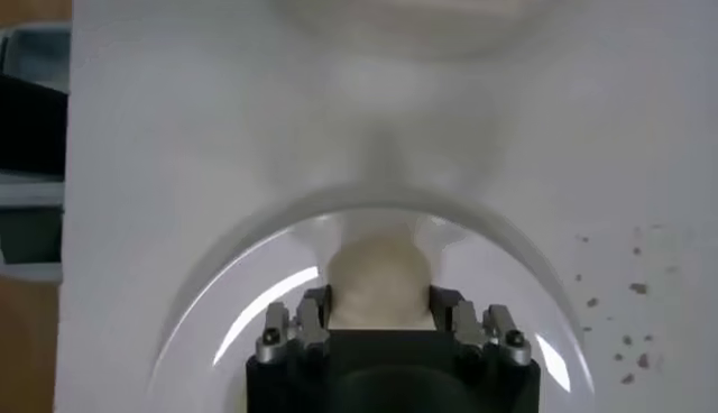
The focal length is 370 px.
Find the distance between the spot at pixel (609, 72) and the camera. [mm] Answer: 306 mm
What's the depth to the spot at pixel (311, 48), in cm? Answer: 29.8 cm
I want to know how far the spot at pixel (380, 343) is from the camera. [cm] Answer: 15.5 cm
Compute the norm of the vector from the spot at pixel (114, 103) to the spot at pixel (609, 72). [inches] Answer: 15.7 in
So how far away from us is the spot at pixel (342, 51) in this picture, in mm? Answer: 298 mm
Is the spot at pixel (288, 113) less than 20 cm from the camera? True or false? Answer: false
